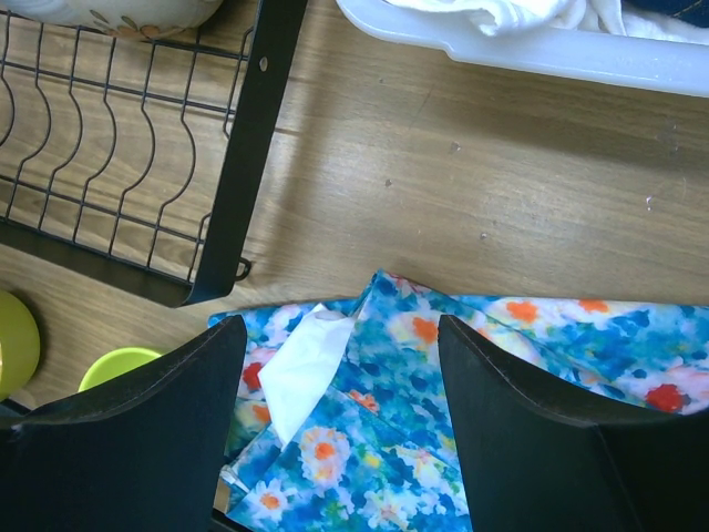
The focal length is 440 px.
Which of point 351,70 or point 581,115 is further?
point 351,70

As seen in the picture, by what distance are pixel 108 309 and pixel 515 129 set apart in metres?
0.344

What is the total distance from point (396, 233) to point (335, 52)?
130mm

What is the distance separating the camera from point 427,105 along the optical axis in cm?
28.1

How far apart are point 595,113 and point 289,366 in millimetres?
249

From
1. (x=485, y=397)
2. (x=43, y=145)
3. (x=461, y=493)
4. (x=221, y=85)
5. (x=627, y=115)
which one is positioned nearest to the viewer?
(x=485, y=397)

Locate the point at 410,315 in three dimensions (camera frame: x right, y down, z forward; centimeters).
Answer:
(3.2, 2.8, 26.1)

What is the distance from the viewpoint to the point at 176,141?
32.4 centimetres

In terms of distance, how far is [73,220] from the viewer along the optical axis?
13.84 inches

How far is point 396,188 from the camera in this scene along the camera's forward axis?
0.952 ft

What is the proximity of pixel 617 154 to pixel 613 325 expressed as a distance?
100 millimetres

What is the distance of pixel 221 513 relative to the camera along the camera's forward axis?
1.138ft

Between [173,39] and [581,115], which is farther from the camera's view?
[173,39]

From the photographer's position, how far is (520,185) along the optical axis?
269 millimetres

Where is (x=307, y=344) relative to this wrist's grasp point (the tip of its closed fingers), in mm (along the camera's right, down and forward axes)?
(-27, 31, 140)

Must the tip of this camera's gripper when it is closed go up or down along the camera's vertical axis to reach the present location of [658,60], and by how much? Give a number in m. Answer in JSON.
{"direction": "up", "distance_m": 0.095}

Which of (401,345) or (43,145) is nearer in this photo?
(401,345)

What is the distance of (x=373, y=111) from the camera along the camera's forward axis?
291mm

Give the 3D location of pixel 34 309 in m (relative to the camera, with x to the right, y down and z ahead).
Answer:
(-0.289, 0.037, 0.384)

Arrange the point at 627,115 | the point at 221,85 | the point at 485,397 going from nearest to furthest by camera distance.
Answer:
the point at 485,397, the point at 627,115, the point at 221,85

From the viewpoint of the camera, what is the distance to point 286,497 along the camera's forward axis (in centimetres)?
28.8

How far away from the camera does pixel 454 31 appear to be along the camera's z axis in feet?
0.560

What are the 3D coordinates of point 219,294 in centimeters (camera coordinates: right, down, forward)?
(-9.2, 1.7, 29.2)

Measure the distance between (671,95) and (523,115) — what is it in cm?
8.0

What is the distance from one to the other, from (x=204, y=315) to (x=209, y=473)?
0.790ft

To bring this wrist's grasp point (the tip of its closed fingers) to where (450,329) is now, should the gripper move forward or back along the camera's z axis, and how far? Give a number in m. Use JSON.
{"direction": "back", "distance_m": 0.022}

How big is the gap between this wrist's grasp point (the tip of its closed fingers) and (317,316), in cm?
13.4
